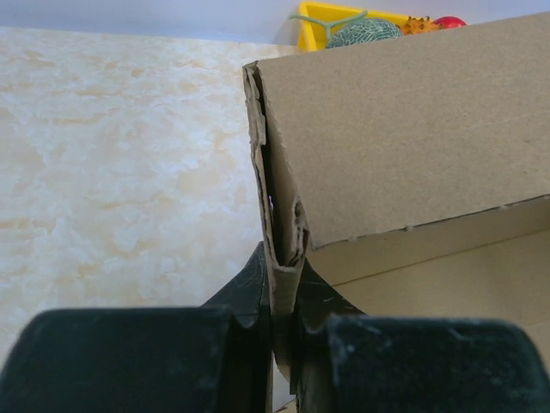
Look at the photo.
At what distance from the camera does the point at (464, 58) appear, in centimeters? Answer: 8.8 centimeters
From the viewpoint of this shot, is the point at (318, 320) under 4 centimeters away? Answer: No
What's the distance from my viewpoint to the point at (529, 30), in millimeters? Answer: 93 millimeters
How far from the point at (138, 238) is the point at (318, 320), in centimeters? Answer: 30.9 centimeters
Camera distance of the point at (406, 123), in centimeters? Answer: 7.8 centimeters
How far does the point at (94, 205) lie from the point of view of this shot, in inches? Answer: 13.7 inches
